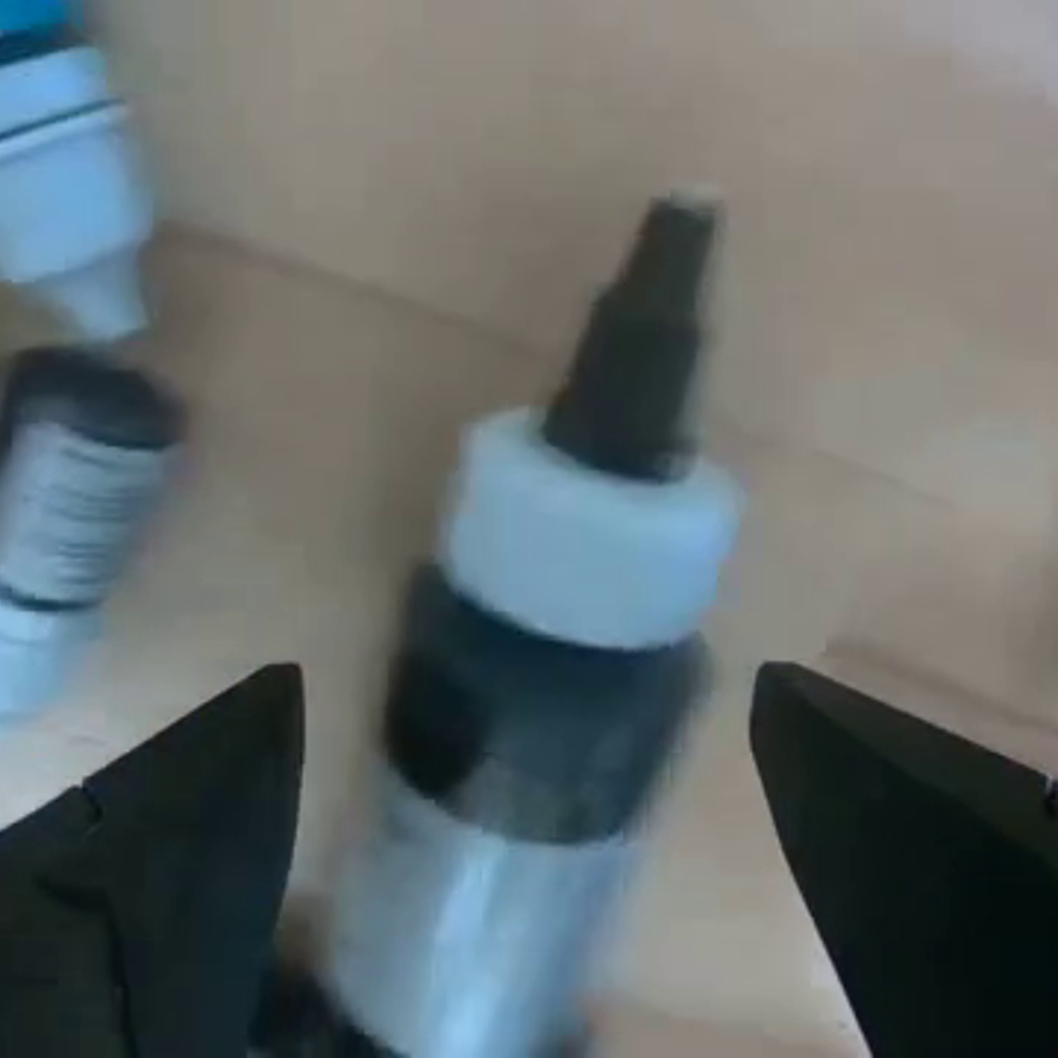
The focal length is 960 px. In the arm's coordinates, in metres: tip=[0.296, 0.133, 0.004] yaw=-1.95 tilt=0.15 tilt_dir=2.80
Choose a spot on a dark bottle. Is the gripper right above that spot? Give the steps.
Dark bottle: pixel (530, 692)
Going straight down, the gripper lands at: (529, 698)
Gap right in the image ≈ -0.001 m
Gap up in the image ≈ 0.009 m
Image right, in the arm's axes = (cos(yaw), sin(yaw)) = (cos(-1.95), sin(-1.95)) = (-0.370, -0.929)
Image up, in the arm's axes = (-sin(yaw), cos(yaw)) = (0.929, -0.370)
Move = gap right * image right + gap up * image up = -0.001 * (-0.370, -0.929) + 0.009 * (0.929, -0.370) = (0.009, -0.002) m
Goal = tip + move = (0.296, 0.133) + (0.009, -0.002) = (0.305, 0.131) m
Distance to move = sqrt(0.009^2 + (-0.002)^2) = 0.009 m
Lined up (within 0.02 m)? 0.009 < 0.02, so yes
